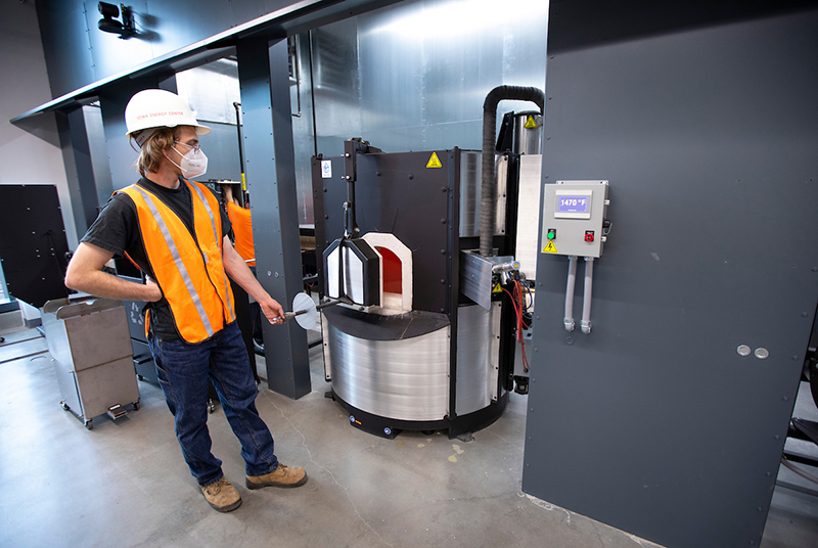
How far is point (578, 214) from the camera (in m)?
1.27
